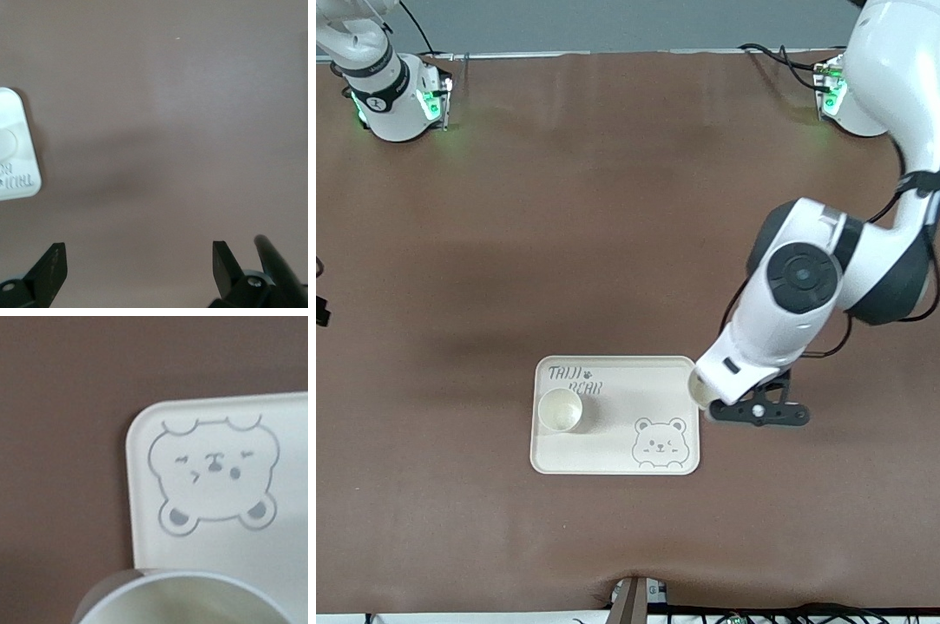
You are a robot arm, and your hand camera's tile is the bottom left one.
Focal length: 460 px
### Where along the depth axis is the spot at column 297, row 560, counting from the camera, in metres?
0.377

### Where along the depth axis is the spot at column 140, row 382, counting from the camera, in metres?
0.363

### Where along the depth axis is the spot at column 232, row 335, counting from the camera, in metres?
0.375

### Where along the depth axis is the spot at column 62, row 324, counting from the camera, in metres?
0.354

